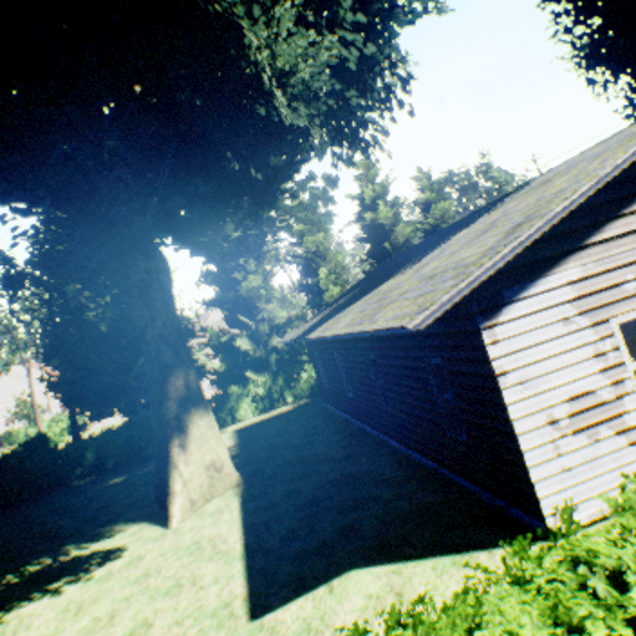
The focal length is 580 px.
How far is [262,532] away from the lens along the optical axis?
13.3 m

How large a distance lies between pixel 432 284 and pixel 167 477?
425 inches

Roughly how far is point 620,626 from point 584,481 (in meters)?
5.49

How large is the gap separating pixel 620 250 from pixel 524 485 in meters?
4.01

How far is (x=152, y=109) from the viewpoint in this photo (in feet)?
49.9

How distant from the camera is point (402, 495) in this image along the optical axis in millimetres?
12765

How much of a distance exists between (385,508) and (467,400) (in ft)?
10.9

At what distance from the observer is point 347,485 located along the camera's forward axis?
14.7 meters

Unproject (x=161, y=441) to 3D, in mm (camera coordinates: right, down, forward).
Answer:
(-4591, 3508, 17497)

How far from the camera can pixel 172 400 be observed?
17289 mm

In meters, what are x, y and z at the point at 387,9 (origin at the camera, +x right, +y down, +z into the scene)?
(2.23, -9.91, 17.45)

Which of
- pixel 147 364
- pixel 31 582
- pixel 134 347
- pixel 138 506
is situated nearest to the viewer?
pixel 31 582

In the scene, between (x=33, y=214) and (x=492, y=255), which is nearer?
(x=492, y=255)

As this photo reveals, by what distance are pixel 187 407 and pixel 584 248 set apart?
12.1 m

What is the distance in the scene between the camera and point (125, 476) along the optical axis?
26.5m

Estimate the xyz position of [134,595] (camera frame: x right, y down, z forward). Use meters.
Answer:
(-3.57, 5.28, 11.99)

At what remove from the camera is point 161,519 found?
672 inches

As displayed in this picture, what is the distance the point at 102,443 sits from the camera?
30.1 metres

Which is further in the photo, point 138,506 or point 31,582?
point 138,506

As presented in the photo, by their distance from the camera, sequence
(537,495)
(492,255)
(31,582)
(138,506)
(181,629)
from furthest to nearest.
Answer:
(138,506) > (31,582) > (181,629) > (537,495) > (492,255)

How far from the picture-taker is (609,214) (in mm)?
9368

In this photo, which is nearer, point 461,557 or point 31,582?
point 461,557

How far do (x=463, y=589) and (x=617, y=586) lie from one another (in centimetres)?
108
